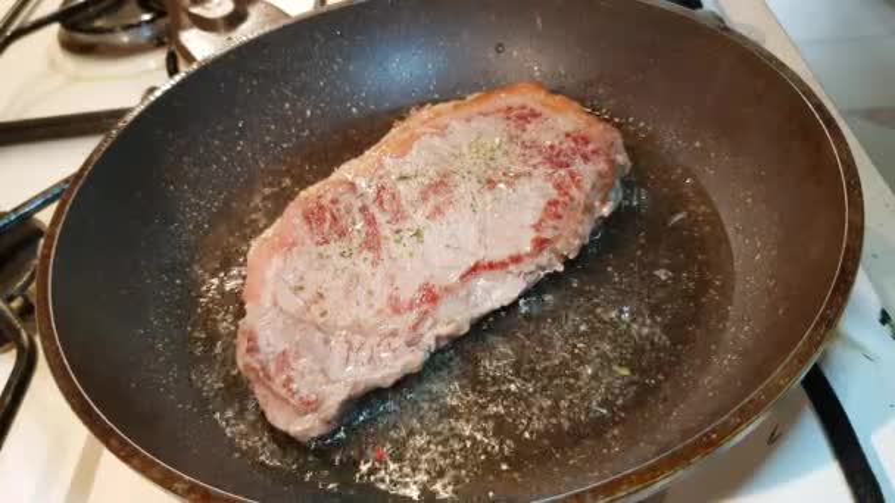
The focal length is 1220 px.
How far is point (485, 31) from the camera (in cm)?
55.1
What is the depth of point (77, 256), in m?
0.459
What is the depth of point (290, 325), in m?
0.446
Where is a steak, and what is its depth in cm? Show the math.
Position in the image: (417, 244)
Opposite edges: (246, 377), (591, 115)
Size in the image = √((591 − 246)² + (377 − 115)²) = 433 px
Real size ≈ 16.5 cm
Distance = focal length × real size / size in the image = 1220 × 16.5 / 433 = 46.5 cm
